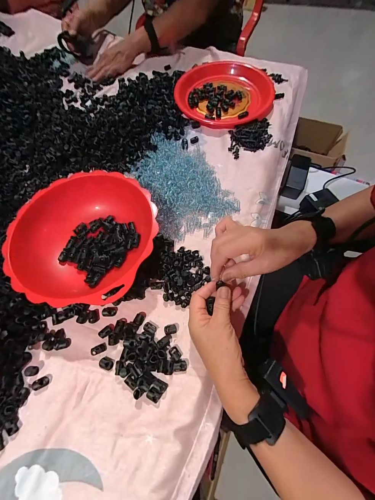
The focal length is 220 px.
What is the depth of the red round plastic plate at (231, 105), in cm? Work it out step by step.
Endpoints: (173, 93), (275, 93)
Real size ≈ 28.3 cm
Size in pixels = 275 − 173 = 102 px
Distance from the camera = focal length × real size / size in pixels = 220 × 28.3 / 102 = 61.0 cm
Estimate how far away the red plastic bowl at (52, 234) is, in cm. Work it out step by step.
Endpoints: (6, 231), (158, 231)
Real size ≈ 26.7 cm
Size in pixels = 158 − 6 = 152 px
Distance from the camera = focal length × real size / size in pixels = 220 × 26.7 / 152 = 38.6 cm
